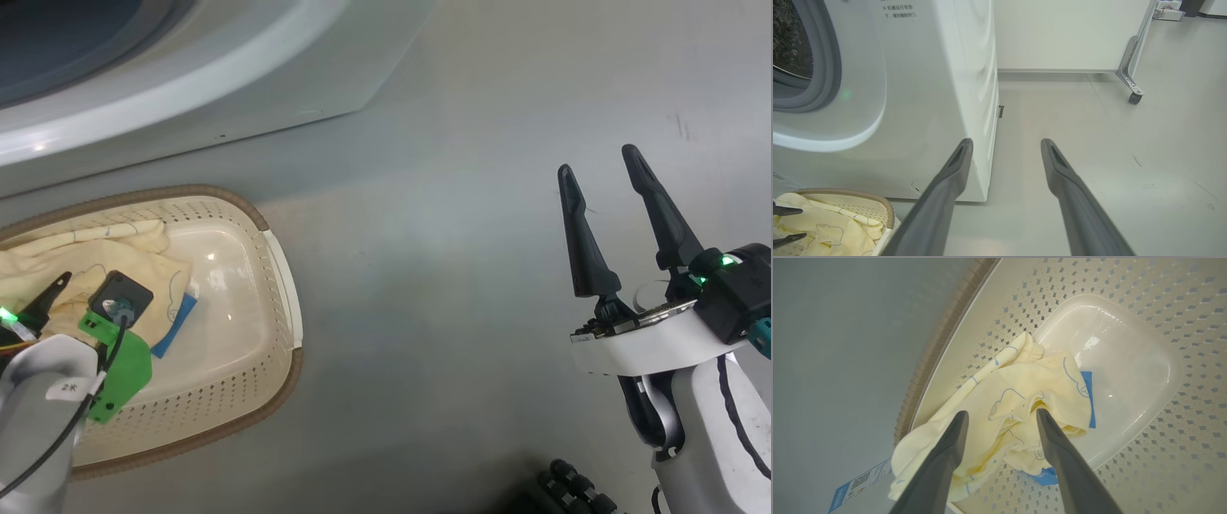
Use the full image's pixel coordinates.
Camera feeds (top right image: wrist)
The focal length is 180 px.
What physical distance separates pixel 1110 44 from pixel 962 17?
759 mm

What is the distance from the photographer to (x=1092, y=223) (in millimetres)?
61

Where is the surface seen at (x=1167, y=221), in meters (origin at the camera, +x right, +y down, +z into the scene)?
(0.386, 0.188, 0.389)

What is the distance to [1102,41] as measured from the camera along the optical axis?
0.717 metres

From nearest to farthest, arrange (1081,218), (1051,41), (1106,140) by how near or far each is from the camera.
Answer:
(1081,218) < (1106,140) < (1051,41)

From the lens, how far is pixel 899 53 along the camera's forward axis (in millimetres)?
173

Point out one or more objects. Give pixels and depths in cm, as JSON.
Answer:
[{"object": "castor", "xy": [1134, 98], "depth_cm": 71.8}, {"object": "machine", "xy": [932, 89], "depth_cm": 20.0}]

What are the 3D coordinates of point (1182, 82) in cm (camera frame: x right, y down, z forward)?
(92.9, -29.3, 85.6)

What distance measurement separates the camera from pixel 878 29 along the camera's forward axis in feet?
0.514

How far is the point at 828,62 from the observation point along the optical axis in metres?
0.196

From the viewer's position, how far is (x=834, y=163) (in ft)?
1.051

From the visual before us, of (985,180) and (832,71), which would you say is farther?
(985,180)

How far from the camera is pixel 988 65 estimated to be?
1.470 ft

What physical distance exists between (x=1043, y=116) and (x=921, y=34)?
1.953ft

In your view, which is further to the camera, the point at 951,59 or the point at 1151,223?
the point at 1151,223

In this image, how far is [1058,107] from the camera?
74.7cm

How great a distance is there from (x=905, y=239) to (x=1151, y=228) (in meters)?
0.522

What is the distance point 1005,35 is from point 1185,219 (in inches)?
32.18
